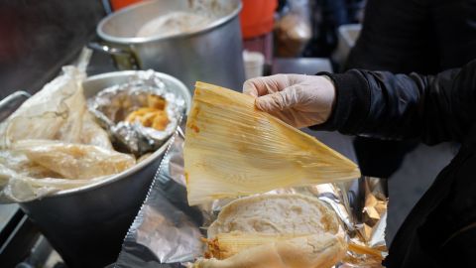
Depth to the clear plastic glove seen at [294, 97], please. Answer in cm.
It's 47.6 centimetres away.
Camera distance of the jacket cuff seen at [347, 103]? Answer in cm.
It's roughly 52.6 centimetres from the lens.
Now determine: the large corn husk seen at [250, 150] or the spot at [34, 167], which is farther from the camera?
It's the spot at [34, 167].
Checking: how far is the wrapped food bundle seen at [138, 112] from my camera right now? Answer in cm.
Roughly 66.6 centimetres.
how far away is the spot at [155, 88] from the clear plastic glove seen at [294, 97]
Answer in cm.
I'd say 29.6 centimetres.
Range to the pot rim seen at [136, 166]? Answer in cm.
Estimated at 49.8 centimetres.
